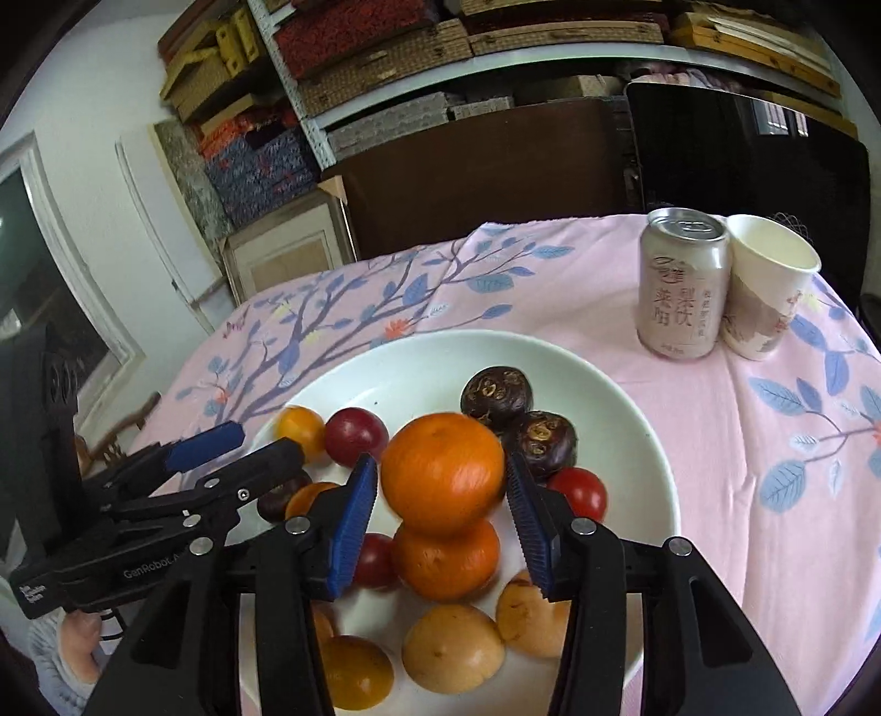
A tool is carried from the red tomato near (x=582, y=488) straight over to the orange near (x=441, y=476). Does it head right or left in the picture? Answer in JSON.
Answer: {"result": "left"}
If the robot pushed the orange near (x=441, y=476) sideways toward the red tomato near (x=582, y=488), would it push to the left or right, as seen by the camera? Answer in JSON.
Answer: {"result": "right"}
